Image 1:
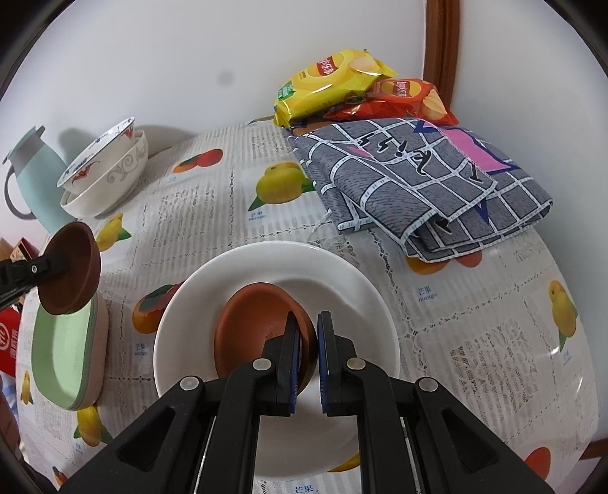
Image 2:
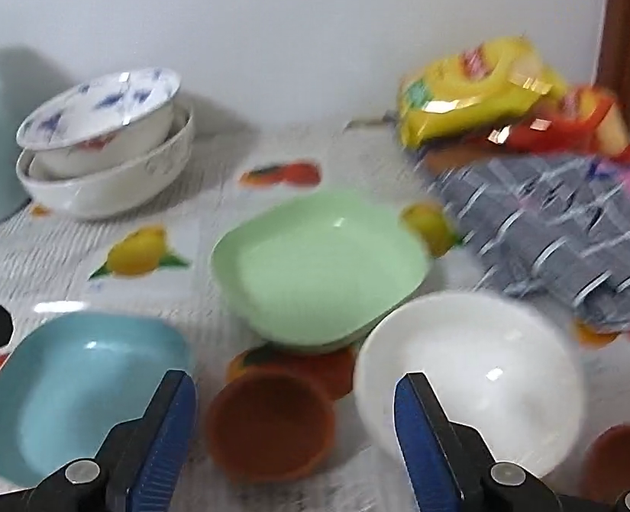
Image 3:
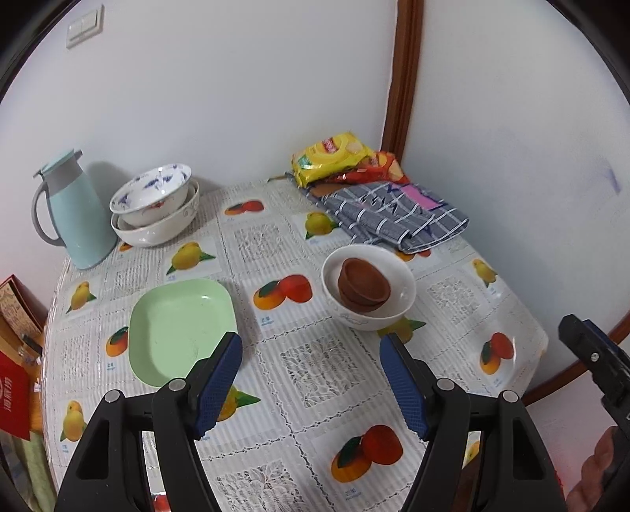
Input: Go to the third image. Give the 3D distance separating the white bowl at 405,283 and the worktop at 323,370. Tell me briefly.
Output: Approximately 153 millimetres.
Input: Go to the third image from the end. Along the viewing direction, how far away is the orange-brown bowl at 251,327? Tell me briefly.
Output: I'd say 127 millimetres.
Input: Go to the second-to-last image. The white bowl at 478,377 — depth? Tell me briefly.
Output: Its depth is about 268 millimetres.
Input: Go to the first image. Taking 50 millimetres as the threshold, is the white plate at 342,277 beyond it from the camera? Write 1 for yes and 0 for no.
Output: 1
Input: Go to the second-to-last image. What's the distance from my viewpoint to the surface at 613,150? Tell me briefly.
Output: Around 413 millimetres.
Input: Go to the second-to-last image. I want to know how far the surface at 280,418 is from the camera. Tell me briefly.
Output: About 260 millimetres.
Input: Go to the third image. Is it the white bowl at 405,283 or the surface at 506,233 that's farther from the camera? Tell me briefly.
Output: It's the surface at 506,233.
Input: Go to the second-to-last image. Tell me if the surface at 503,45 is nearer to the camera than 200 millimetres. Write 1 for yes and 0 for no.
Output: 0
